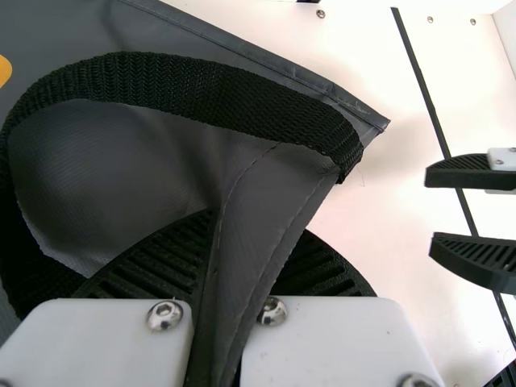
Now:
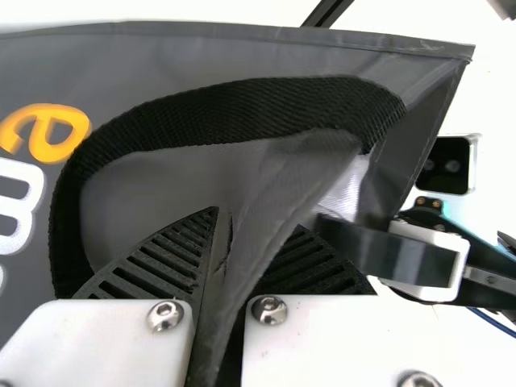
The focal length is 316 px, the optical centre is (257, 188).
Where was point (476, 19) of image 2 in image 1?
out of view
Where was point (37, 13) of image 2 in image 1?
out of view
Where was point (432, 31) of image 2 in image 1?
out of view
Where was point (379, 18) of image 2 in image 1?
out of view
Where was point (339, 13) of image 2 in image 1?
out of view
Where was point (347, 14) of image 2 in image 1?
out of view
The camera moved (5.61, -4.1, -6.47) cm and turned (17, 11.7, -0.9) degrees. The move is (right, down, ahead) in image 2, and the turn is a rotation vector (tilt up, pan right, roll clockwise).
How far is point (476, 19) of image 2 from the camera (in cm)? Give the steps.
In image 1: out of view, so can't triangulate
Depth by eye ~ 52.2 cm
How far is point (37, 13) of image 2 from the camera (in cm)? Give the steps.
In image 1: out of view, so can't triangulate
Depth by eye ~ 27.4 cm
